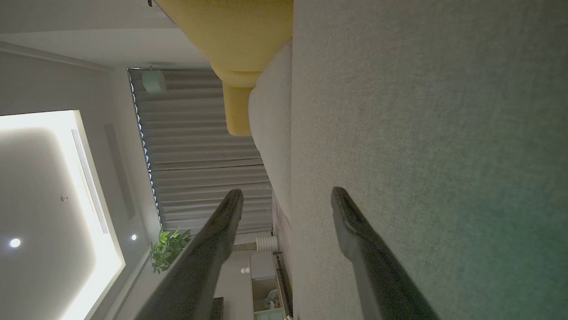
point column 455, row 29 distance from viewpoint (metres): 0.10
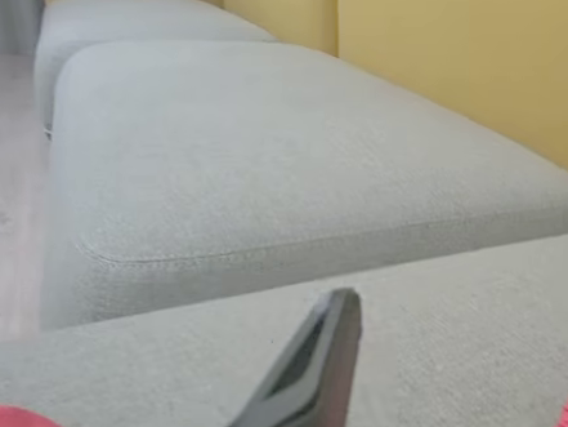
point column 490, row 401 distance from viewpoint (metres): 0.26
